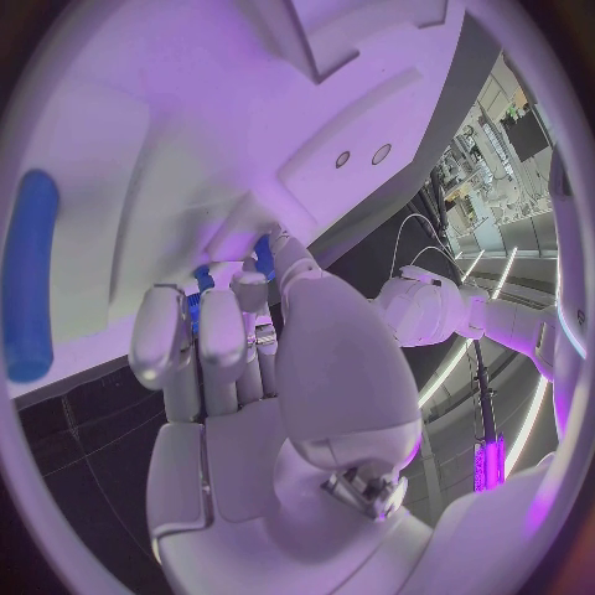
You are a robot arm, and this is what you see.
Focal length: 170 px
Input: Could you estimate how far the spot at pixel (192, 202) is from the camera?
A. 18 millimeters
B. 9 millimeters
C. 73 millimeters
D. 36 millimeters
Output: C. 73 millimeters
Input: Determine whether the spot at pixel (226, 279) is located at a distance greater than 400 millimeters from the camera.
A. Yes
B. No
Output: B. No
Input: When you look at this picture and think about how far things are from the camera, which would you say is nearer, the spot at pixel (146, 236) or the spot at pixel (238, 238)?
A. the spot at pixel (238, 238)
B. the spot at pixel (146, 236)
Output: B. the spot at pixel (146, 236)
Input: In this picture, how far from the camera is the spot at pixel (309, 241)?
A. 827 millimeters
B. 438 millimeters
C. 232 millimeters
D. 123 millimeters
Output: C. 232 millimeters
Input: Determine the distance from the spot at pixel (146, 236) to the spot at pixel (172, 264).
A. 4 millimeters
B. 17 millimeters
C. 36 millimeters
D. 8 millimeters
Output: C. 36 millimeters
Input: What distance is the spot at pixel (172, 264) from the camera at?
A. 100 millimeters
B. 174 millimeters
Output: A. 100 millimeters
Input: what depth is the spot at pixel (229, 236) at
A. 211 millimeters
B. 55 millimeters
C. 108 millimeters
D. 412 millimeters
Output: C. 108 millimeters
